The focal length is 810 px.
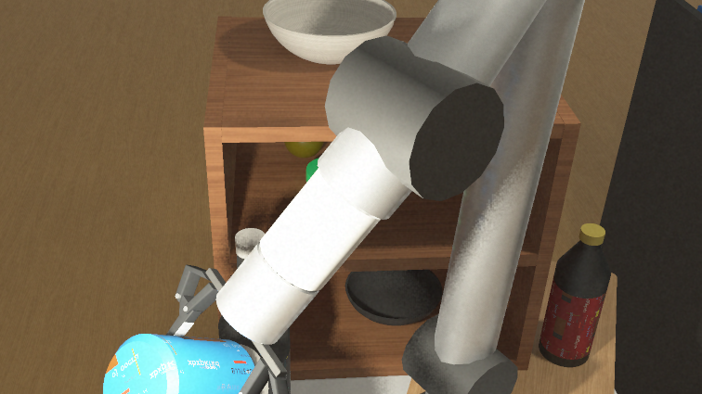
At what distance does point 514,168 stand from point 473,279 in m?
0.131

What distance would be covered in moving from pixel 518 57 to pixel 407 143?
0.210m

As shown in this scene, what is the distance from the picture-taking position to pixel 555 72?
0.693 m

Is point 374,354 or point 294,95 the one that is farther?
point 374,354

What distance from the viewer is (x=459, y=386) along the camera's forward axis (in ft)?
2.781

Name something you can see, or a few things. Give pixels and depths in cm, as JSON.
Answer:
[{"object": "bottle", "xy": [576, 300], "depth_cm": 102.0}, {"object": "bowl", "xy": [327, 20], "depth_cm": 104.6}, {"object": "jar", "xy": [176, 386], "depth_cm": 58.8}]

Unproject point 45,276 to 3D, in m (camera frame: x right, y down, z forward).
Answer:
(-0.888, 0.232, 2.351)

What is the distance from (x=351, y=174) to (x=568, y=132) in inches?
15.57

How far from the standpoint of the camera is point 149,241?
8.233 ft

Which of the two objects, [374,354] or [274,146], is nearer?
[374,354]

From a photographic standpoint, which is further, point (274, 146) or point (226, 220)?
point (274, 146)

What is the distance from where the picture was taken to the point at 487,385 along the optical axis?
0.859m

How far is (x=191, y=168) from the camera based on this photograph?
288.0 centimetres

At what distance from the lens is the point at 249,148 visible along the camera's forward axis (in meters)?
1.154

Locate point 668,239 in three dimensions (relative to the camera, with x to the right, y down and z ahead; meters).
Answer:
(0.627, 0.084, 1.583)

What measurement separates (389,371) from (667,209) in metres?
0.808

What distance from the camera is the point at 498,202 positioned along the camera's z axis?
75.5cm

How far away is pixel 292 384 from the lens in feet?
3.419
